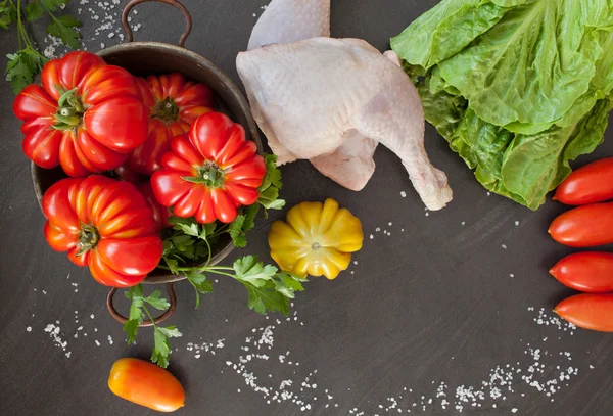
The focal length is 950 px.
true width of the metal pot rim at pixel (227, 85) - 20.7 cm
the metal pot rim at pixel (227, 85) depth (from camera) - 84.1 cm
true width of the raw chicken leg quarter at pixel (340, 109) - 11.4 cm
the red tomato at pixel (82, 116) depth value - 77.3 cm
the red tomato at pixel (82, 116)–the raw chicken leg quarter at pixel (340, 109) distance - 22.3 cm
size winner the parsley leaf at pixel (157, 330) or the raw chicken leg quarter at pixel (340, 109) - The raw chicken leg quarter
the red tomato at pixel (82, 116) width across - 10.5 cm
